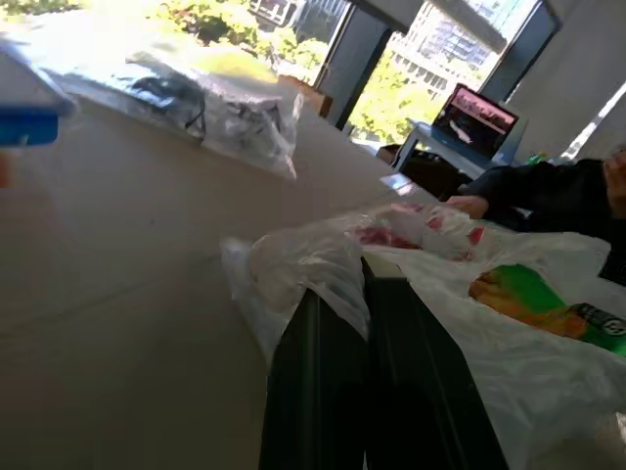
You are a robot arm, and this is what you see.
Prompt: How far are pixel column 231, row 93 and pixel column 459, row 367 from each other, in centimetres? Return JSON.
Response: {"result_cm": 49.1}

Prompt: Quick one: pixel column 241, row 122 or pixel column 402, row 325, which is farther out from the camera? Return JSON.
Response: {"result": "pixel column 241, row 122"}

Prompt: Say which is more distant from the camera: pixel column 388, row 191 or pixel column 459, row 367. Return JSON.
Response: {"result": "pixel column 388, row 191"}

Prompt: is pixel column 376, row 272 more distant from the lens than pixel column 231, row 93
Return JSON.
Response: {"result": false}

